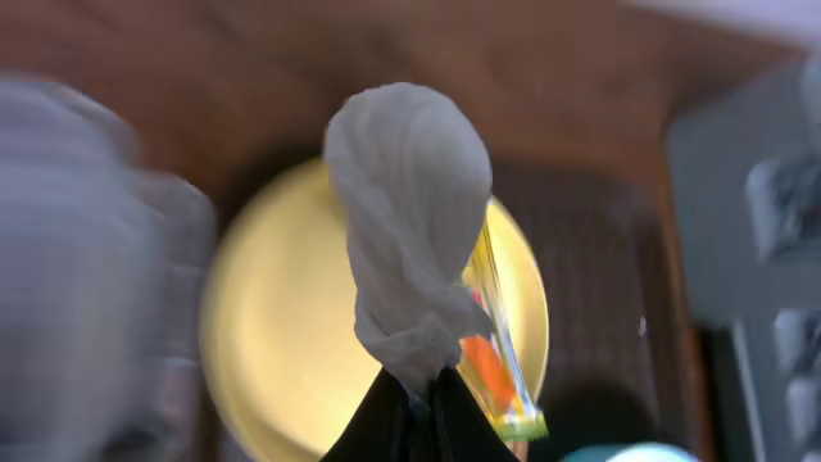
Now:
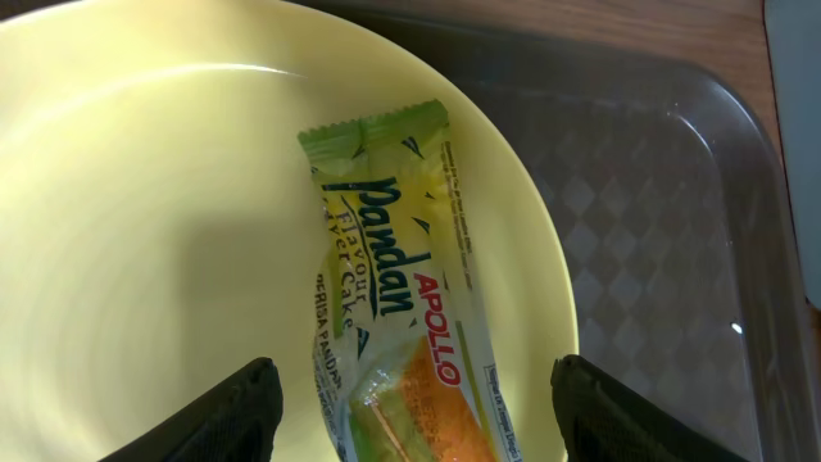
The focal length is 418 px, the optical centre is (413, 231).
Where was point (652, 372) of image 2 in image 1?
[592, 351]
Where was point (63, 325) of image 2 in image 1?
[308, 314]
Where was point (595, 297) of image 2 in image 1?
[559, 308]
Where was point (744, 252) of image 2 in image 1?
[647, 284]
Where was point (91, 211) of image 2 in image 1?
[318, 261]
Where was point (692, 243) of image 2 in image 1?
[615, 278]
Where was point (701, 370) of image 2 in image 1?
[621, 351]
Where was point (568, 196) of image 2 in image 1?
[543, 252]
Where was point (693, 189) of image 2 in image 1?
[616, 247]
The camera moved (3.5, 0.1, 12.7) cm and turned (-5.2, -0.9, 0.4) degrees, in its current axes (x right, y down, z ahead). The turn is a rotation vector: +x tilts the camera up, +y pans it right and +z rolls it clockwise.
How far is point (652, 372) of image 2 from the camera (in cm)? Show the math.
Same point in image 1: (592, 351)
Lens distortion: small
Without the rotation = (592, 351) rotated by (5.2, 0.9, -0.4) degrees = (597, 310)
Disparity in y = 310 - 372 = -62 px
Pixels from centre = 310 - 231 = 79 px
Depth = (focal length · move down - pixels from centre · move ahead) / disparity = (418 · 0.1 - 79 · 12.7) / (-62) = (41.8 - 1003.3) / (-62) = -961.5 / (-62) = 15.5 cm
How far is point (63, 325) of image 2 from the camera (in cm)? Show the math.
Same point in image 1: (308, 314)
Lens distortion: small
Without the rotation = (308, 314) rotated by (5.2, 0.9, -0.4) degrees = (317, 276)
Disparity in x = 317 - 63 = 254 px
Pixels from centre = 317 - 413 = -96 px
Depth = (focal length · move right - pixels from centre · move ahead) / disparity = (418 · 3.5 - (-96) · 12.7) / 254 = (1463 - (-1219.2)) / 254 = 2682.2 / 254 = 10.6 cm
